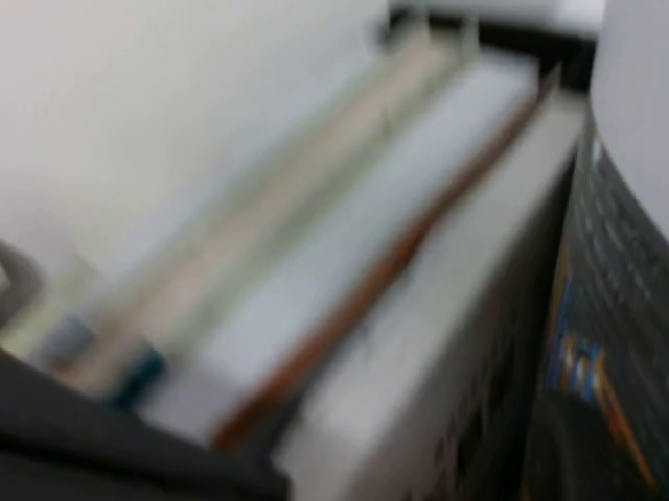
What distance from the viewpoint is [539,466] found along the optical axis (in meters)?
0.109

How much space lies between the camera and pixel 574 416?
99mm

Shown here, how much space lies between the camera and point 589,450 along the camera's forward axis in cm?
8.9

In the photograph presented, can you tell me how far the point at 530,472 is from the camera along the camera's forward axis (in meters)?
0.116

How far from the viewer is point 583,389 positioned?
108 mm
